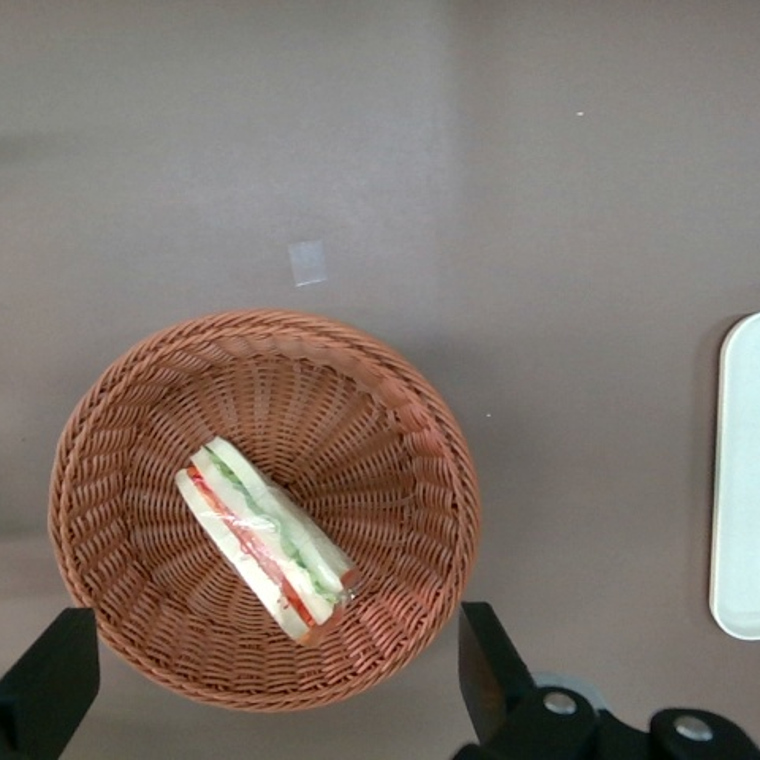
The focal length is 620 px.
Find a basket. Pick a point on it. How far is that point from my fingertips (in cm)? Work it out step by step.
Where the fingertips would meet: pixel (274, 586), depth ≈ 16.3 cm
Basket: pixel (331, 412), depth ≈ 44.9 cm
Forward = object depth - fingertip depth = 44.9 - 16.3 = 28.6 cm
Right of the fingertips ≈ 2.1 cm
Down from the fingertips ≈ -3.5 cm
Total distance = √(forward² + right² + down²) = √(28.6² + 2.1² + (-3.5)²) = 28.9 cm
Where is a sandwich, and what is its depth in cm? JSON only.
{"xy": [300, 573], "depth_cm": 36.9}
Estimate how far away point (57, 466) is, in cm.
41.4
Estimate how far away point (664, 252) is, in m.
0.445
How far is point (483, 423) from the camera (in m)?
0.467
